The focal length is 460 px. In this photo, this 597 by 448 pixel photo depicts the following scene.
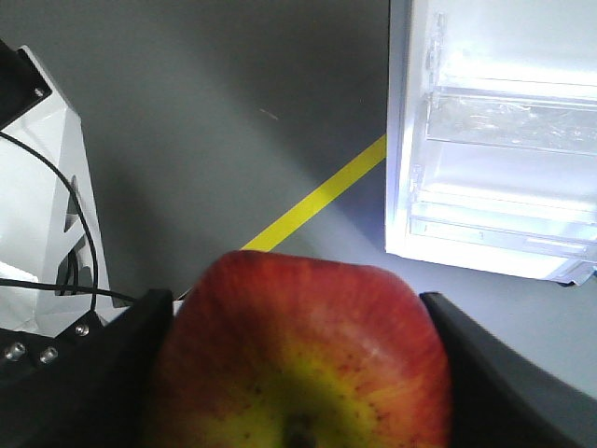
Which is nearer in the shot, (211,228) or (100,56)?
(211,228)

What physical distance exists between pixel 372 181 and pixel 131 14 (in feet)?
3.595

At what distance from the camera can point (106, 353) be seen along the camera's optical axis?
85mm

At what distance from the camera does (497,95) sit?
15.89 inches

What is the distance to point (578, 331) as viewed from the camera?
980 millimetres

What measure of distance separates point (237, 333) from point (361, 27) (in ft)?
4.830

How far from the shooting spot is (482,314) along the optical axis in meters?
1.029

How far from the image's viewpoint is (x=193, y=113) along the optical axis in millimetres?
1406

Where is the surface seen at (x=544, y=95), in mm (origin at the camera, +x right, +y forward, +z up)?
(216, 410, 98)

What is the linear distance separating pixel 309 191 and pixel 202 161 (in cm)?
33.0

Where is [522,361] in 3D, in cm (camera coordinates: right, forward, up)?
(4.2, 8.7, -2.8)

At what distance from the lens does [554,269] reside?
891mm

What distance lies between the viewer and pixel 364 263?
3.686 ft

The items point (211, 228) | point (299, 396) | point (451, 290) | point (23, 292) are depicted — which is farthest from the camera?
point (211, 228)

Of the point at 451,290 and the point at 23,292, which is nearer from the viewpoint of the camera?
the point at 23,292

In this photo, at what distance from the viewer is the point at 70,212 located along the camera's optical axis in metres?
0.554

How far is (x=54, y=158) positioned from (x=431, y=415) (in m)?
0.561
